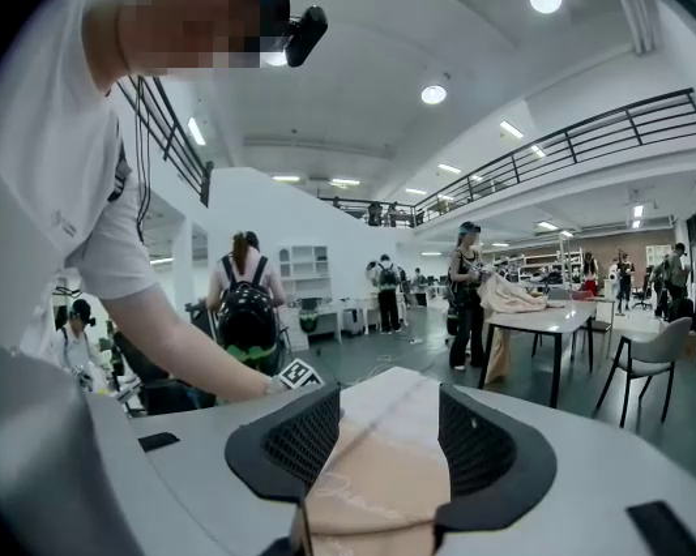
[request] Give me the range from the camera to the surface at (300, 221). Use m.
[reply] 3.837 m
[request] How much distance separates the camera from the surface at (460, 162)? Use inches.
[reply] 235.0 in
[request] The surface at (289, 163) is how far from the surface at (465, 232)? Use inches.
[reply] 271.3 in
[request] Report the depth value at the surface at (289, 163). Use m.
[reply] 6.603 m
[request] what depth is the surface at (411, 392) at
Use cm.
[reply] 55.0 cm
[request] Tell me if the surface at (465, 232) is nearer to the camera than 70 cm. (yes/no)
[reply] no
